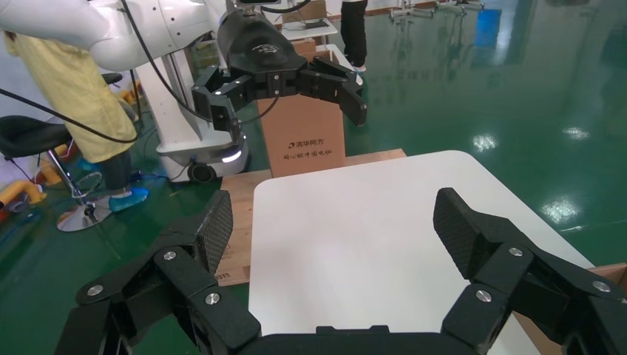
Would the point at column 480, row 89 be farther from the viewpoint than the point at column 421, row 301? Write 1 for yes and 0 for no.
1
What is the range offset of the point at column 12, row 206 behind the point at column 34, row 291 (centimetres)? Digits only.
62
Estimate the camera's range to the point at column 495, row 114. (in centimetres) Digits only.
255
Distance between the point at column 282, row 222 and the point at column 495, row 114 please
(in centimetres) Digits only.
247
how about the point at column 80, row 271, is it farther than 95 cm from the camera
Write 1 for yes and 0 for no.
1
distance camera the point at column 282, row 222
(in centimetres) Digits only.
68
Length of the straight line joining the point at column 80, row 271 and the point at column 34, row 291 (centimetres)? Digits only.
22
